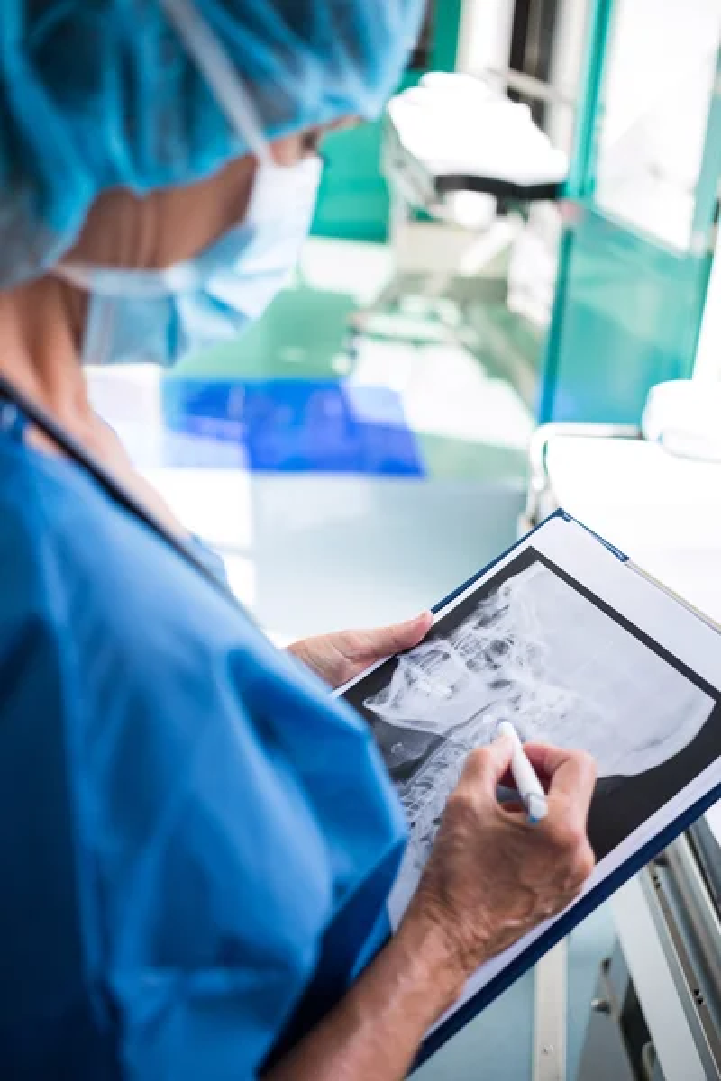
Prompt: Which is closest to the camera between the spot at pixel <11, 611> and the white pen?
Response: Of the spot at pixel <11, 611> and the white pen, the lower depth value goes to the spot at pixel <11, 611>.

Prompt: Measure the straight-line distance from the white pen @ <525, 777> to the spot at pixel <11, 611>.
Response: The direct distance between the white pen @ <525, 777> and the spot at pixel <11, 611> works out to 36.2 centimetres.

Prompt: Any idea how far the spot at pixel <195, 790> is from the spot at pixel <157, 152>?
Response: Measured point to point, the spot at pixel <195, 790> and the spot at pixel <157, 152> are 33.4 centimetres apart.

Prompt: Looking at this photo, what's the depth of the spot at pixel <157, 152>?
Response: The z-distance from the camera to the spot at pixel <157, 152> is 81.7 centimetres.

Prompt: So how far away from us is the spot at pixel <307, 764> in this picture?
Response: The camera sees the spot at pixel <307, 764> at a depth of 84.3 centimetres.

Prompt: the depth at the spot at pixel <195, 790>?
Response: The range from the camera to the spot at pixel <195, 790> is 77.3 centimetres.

